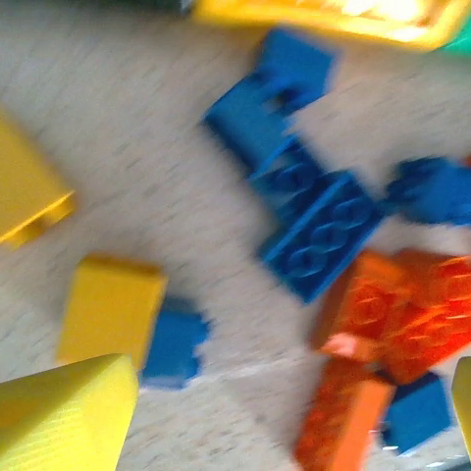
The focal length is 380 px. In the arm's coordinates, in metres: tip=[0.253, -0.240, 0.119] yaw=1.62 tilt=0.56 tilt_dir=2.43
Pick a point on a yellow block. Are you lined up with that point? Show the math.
Yellow block: pixel (21, 198)
Where the gripper would land: (211, 290)
Error right in the image ≈ -0.071 m
Error up in the image ≈ 0.045 m
Image right, in the arm's axes = (cos(yaw), sin(yaw)) = (cos(1.62), sin(1.62)) = (-0.049, 0.999)
Image up, in the arm's axes = (-sin(yaw), cos(yaw)) = (-0.999, -0.049)
Move = error right · image right + error up · image up = -0.071 · (-0.049, 0.999) + 0.045 · (-0.999, -0.049) = (-0.041, -0.073) m
Target = tip + move = (0.253, -0.240) + (-0.041, -0.073) = (0.212, -0.313) m
Length of the move = √((-0.041)² + (-0.073)²) = 0.084 m
Lined up (within 0.02 m)? 0.084 ≥ 0.02, so no
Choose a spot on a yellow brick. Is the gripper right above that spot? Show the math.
Yellow brick: pixel (115, 298)
Where the gripper would land: (211, 290)
Error right in the image ≈ -0.043 m
Error up in the image ≈ 0.006 m, after correcting for the viewing angle (in raw pixels, the point is below the landing spot)
Image right, in the arm's axes = (cos(yaw), sin(yaw)) = (cos(1.62), sin(1.62)) = (-0.049, 0.999)
Image up, in the arm's axes = (-sin(yaw), cos(yaw)) = (-0.999, -0.049)
Move = error right · image right + error up · image up = -0.043 · (-0.049, 0.999) + 0.006 · (-0.999, -0.049) = (-0.004, -0.043) m
Target = tip + move = (0.253, -0.240) + (-0.004, -0.043) = (0.249, -0.283) m
Length of the move = √((-0.004)² + (-0.043)²) = 0.043 m
Lined up (within 0.02 m)? 0.043 ≥ 0.02, so no
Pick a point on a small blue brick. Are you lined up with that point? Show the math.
Small blue brick: pixel (418, 414)
Where the gripper would land: (211, 290)
Error right in the image ≈ 0.103 m
Error up in the image ≈ -0.069 m
Image right, in the arm's axes = (cos(yaw), sin(yaw)) = (cos(1.62), sin(1.62)) = (-0.049, 0.999)
Image up, in the arm's axes = (-sin(yaw), cos(yaw)) = (-0.999, -0.049)
Move = error right · image right + error up · image up = 0.103 · (-0.049, 0.999) + (-0.069) · (-0.999, -0.049) = (0.064, 0.106) m
Target = tip + move = (0.253, -0.240) + (0.064, 0.106) = (0.317, -0.134) m
Length of the move = √(0.064² + 0.106²) = 0.124 m
Lined up (within 0.02 m)? 0.124 ≥ 0.02, so no
